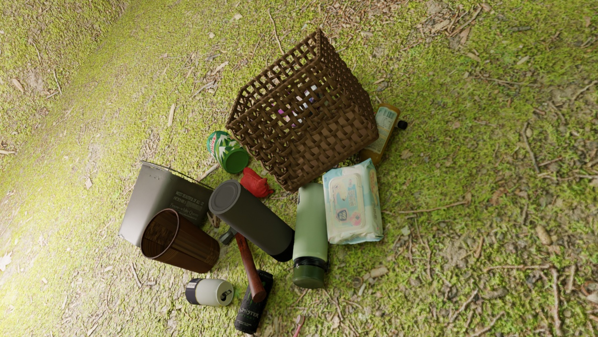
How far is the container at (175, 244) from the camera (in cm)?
111.0
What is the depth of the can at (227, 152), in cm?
127.6
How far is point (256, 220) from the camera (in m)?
0.91
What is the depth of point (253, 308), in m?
0.94
